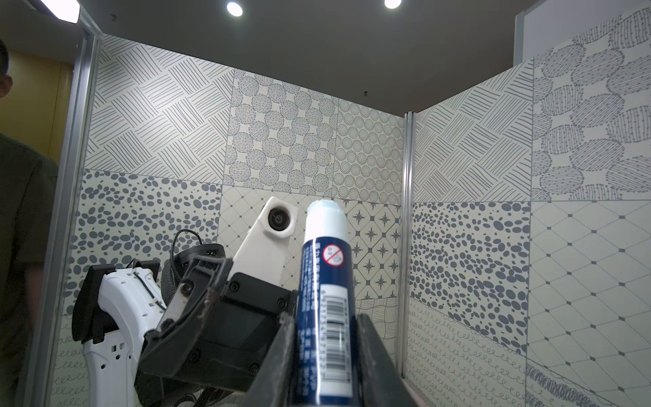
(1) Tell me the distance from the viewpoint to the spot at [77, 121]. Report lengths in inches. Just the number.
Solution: 21
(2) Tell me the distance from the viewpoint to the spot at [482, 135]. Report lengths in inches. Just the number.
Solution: 26
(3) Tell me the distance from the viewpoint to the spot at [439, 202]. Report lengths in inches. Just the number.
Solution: 31
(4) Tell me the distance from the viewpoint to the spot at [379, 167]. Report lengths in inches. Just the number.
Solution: 34
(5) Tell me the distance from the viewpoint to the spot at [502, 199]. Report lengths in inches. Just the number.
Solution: 23
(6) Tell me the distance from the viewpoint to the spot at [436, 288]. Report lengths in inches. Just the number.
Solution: 30
